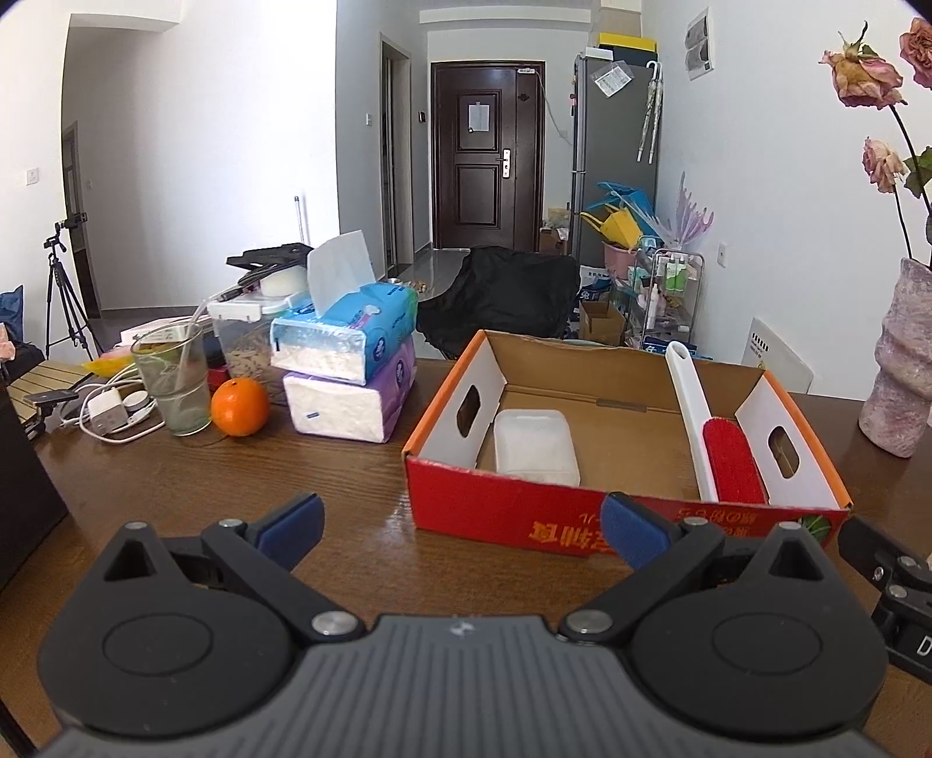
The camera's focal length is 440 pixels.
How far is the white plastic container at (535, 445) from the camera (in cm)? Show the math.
True size ≈ 6.4 cm
Edge pixels: (494, 446), (574, 448)
Size in the image = √((574 − 494)² + (448 − 446)²) = 80 px
Depth = focal length × true size ÷ size in the image = 440 × 6.4 ÷ 80 = 35.2 cm
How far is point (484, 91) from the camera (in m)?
3.703
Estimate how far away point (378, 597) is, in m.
0.260
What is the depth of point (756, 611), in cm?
5.3
